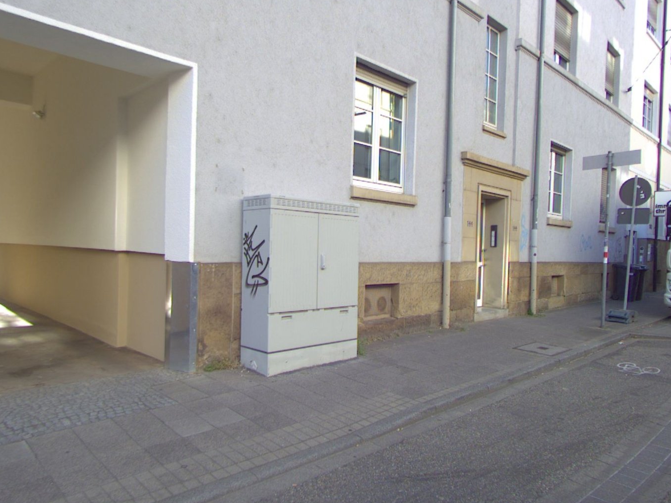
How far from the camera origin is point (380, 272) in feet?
23.6

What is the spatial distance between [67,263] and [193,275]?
3.80 m

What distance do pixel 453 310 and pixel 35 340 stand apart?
21.2 ft

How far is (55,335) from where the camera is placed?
6.63m

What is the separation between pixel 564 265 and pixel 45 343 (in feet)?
36.7

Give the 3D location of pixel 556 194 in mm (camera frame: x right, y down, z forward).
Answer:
(5421, -1348, 12398)

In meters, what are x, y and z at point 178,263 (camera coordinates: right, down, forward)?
(-1.65, 0.13, 5.11)

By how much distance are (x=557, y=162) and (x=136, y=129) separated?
10810mm

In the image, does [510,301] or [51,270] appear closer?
[51,270]

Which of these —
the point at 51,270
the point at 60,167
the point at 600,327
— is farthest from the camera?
the point at 600,327

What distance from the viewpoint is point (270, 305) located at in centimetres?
508

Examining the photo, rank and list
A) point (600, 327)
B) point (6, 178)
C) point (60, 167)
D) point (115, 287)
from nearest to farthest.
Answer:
1. point (115, 287)
2. point (60, 167)
3. point (600, 327)
4. point (6, 178)

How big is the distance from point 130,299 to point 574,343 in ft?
21.1

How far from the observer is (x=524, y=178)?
10.6 meters

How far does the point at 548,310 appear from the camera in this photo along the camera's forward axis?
36.8 ft

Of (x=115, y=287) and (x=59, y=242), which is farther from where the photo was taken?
(x=59, y=242)

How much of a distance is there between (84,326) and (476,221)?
22.5 feet

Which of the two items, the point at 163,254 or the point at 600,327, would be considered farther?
the point at 600,327

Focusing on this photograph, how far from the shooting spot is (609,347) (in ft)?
25.7

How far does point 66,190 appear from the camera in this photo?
24.3 ft

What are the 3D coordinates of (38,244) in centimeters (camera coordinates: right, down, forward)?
(-538, -12, 868)

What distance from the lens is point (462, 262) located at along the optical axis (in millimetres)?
8845

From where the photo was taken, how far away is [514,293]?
34.0 feet
